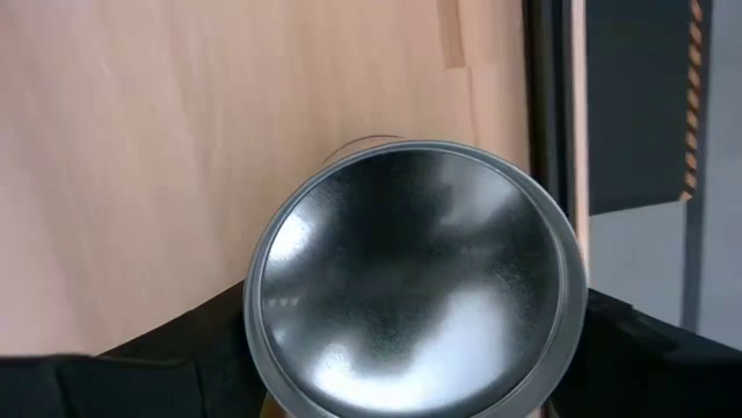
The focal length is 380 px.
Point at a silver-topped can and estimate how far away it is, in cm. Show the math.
Position in the image: (413, 279)
Endpoints: (247, 279), (586, 279)
Size in the image = 586 − 247 = 339 px
True size ≈ 7.1 cm
Distance from the camera = focal length × true size ÷ size in the image = 380 × 7.1 ÷ 339 = 8.0 cm
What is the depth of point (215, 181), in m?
0.189
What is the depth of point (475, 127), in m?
0.227
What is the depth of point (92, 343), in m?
0.194
